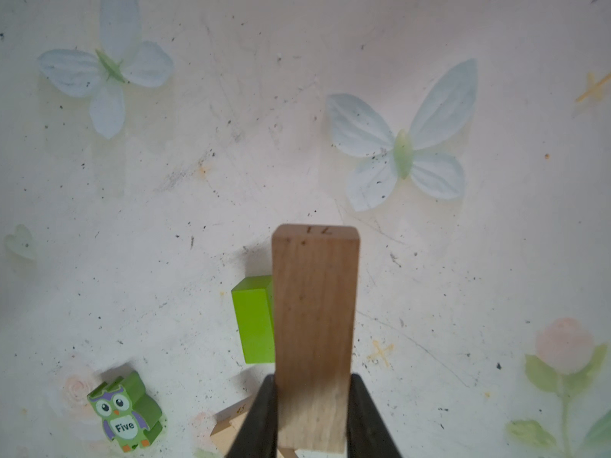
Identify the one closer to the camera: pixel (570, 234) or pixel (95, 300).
When pixel (570, 234) and pixel (95, 300) are compared by distance to the camera, the closer is pixel (570, 234).
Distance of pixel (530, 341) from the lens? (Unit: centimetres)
The picture puts pixel (530, 341) at a depth of 19.6 cm.
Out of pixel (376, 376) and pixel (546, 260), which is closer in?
Looking at pixel (376, 376) and pixel (546, 260), what sits nearer the lens is pixel (546, 260).
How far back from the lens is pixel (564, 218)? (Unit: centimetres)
The camera is separated from pixel (564, 218) by 18.0 cm.
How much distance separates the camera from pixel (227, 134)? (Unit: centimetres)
Pixel (227, 134) is at a depth of 21.0 cm.
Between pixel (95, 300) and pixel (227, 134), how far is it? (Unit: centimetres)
From pixel (227, 134) to pixel (95, 300) it is 20.5 cm.
